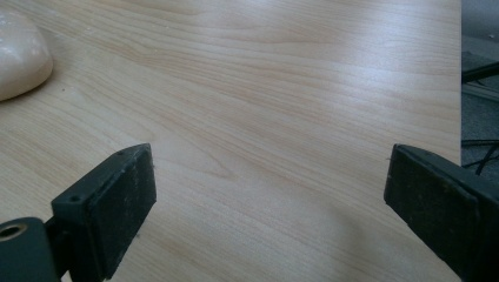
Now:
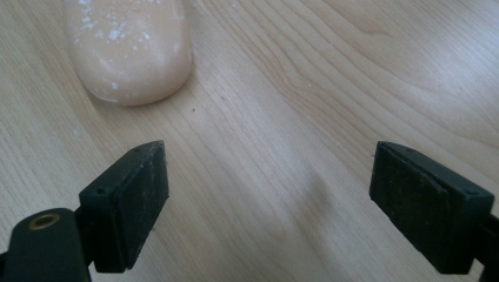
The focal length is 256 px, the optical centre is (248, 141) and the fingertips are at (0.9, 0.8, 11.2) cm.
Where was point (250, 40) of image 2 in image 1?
[103, 41]
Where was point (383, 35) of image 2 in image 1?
[205, 13]
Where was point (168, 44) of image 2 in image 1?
[20, 39]
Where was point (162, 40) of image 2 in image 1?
[14, 38]
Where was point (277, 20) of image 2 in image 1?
[123, 27]
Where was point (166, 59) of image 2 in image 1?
[19, 49]
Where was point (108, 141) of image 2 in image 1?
out of view
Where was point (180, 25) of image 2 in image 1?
[32, 32]
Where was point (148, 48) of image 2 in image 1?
[1, 45]
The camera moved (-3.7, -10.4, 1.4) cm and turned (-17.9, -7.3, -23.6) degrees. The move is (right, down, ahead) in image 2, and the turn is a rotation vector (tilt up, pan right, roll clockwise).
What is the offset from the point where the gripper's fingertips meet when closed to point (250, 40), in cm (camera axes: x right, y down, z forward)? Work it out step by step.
Match in image 1: (103, 41)
Lens distortion: small
Without the rotation = (103, 41) rotated by (17.9, 7.3, 23.6) degrees = (192, -113)
Parallax in y = -113 − 40 = -153 px
Pixels from centre = -113 − 141 = -254 px
Depth = (focal length × move down − pixels from centre × move ahead) / parallax = (256 × (-10.4) − (-254) × 1.4) / (-153) = (-2662.4 − (-355.6)) / (-153) = -2306.8 / (-153) = 15.1 cm
Right of the camera = (x − centre x) × depth / focal length = (250 − 248) × 15.1 / 256 = 0.1 cm
Down from the camera = (y − centre y) × depth / focal length = (40 − 141) × 15.1 / 256 = -6.0 cm
Offset = (right, down, depth) − fingertips = (0.1, -6.0, 15.1) − (0.9, 0.8, 11.2) = (-0.8, -6.8, 3.9) cm
Between the fingers? no
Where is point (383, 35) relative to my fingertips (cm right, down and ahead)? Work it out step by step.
Match in image 1: (205, 13)
Lens distortion: small
Without the rotation = (205, 13) rotated by (17.9, 7.3, 23.6) degrees = (318, -110)
Parallax in y = -110 − 35 = -145 px
Pixels from centre = -110 − 141 = -251 px
Depth = (focal length × move down − pixels from centre × move ahead) / parallax = (256 × (-10.4) − (-251) × 1.4) / (-145) = (-2662.4 − (-351.4)) / (-145) = -2311 / (-145) = 15.9 cm
Right of the camera = (x − centre x) × depth / focal length = (383 − 248) × 15.9 / 256 = 8.4 cm
Down from the camera = (y − centre y) × depth / focal length = (35 − 141) × 15.9 / 256 = -6.6 cm
Offset = (right, down, depth) − fingertips = (8.4, -6.6, 15.9) − (0.9, 0.8, 11.2) = (7.5, -7.4, 4.7) cm
Between the fingers? no
